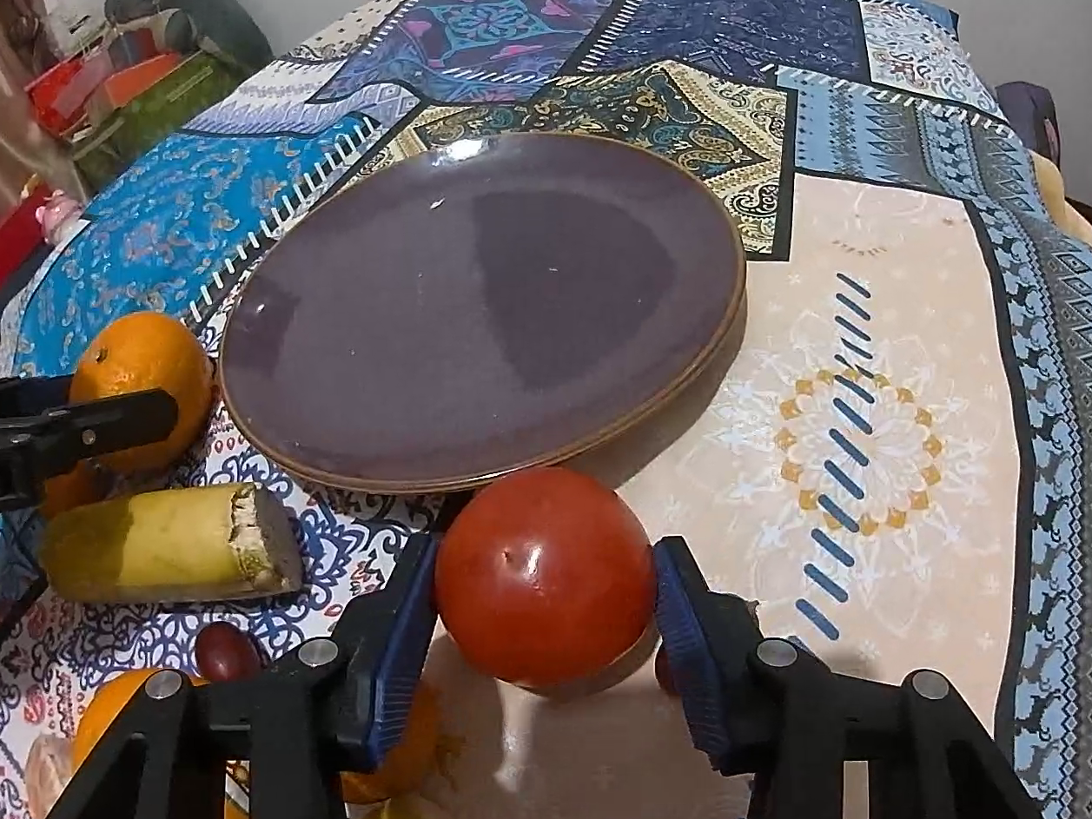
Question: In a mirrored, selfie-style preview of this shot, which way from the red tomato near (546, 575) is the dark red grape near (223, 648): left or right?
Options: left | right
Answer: right

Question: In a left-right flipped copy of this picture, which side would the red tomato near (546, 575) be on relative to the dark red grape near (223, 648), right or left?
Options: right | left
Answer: left

